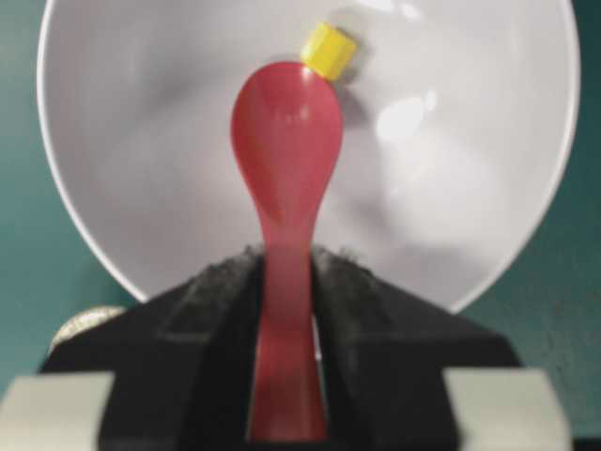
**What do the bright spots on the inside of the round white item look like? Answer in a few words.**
Shiny white light reflections

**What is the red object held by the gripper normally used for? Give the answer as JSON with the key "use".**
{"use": "scooping or stirring food"}

**How far does the bowl located at column 469, row 188 lie from the point of view of this shot?**
7.7 inches.

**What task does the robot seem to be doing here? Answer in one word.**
Scooping

**What's the camera's distance to the spoon located at column 284, row 149?**
6.9 inches.

**farther from camera: the spot located at column 328, row 49 or the spot at column 531, row 365?**
The spot at column 531, row 365.

